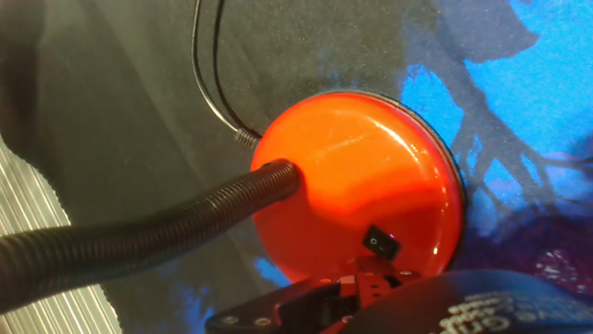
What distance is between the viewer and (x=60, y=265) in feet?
0.45

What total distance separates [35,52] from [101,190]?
0.15 metres

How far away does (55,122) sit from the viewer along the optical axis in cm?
43.1

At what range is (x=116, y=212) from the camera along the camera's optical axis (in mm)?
415

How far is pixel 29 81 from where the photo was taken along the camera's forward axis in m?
0.43

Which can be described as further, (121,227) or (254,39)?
(254,39)

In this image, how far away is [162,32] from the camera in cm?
33.1

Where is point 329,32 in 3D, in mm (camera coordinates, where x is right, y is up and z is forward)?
(17, 84, 260)

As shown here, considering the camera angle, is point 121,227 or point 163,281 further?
point 163,281

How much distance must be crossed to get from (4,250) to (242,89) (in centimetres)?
20.3

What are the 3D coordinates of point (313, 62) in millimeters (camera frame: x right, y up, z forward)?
(7, 68, 269)

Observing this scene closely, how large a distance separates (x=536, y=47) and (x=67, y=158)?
42.9 centimetres

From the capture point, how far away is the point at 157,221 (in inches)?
7.03

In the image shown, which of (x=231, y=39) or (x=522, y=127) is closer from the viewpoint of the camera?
(x=522, y=127)

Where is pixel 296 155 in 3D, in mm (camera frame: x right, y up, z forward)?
(-3, 8, 262)

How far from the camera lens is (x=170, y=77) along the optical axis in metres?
0.34

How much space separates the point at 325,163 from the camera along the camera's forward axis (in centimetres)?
25.2

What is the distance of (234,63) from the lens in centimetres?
30.2

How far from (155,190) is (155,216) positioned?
208 millimetres

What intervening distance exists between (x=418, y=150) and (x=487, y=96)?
1.76 inches

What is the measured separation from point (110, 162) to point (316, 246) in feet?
0.79

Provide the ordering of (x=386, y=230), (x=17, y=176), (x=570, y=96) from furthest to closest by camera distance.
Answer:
(x=17, y=176) > (x=386, y=230) > (x=570, y=96)

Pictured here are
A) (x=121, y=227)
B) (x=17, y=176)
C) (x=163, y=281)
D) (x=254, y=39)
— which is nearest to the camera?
(x=121, y=227)
